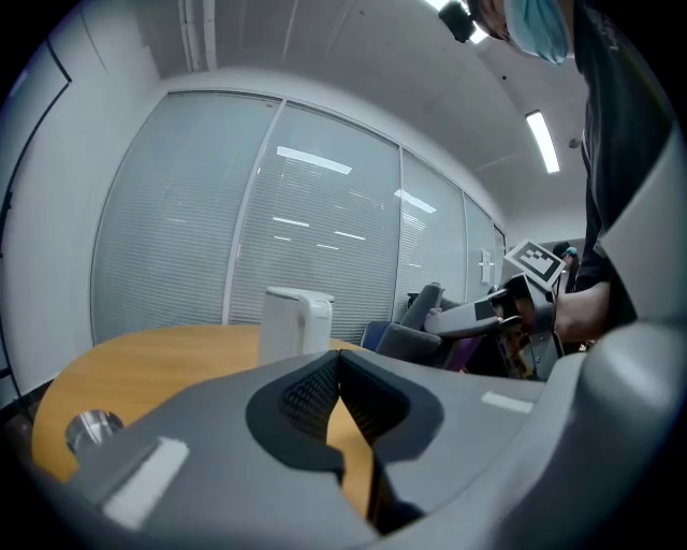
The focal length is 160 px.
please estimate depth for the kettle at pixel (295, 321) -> roughly 22.3 centimeters
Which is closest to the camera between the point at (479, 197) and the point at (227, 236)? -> the point at (227, 236)
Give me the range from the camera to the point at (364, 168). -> roughly 114.2 centimeters
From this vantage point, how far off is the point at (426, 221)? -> roughly 139.4 centimeters
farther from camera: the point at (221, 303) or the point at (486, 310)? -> the point at (221, 303)
